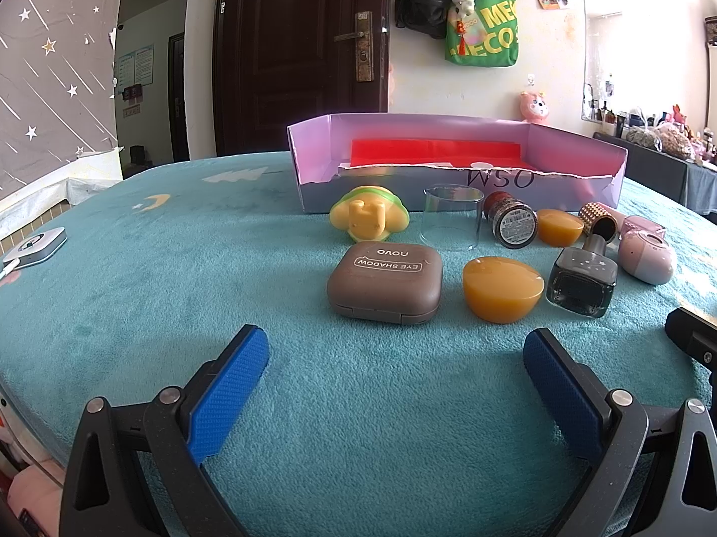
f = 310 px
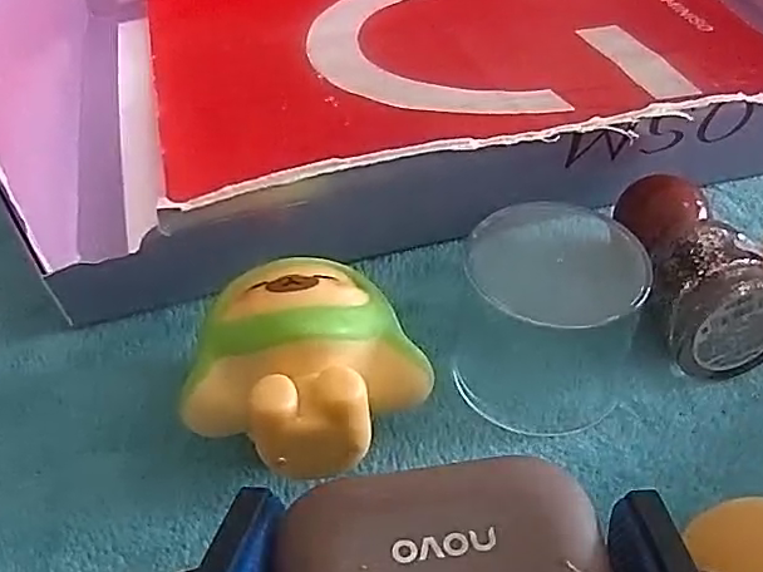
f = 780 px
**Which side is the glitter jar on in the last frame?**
Right

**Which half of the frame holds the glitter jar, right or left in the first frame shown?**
Right

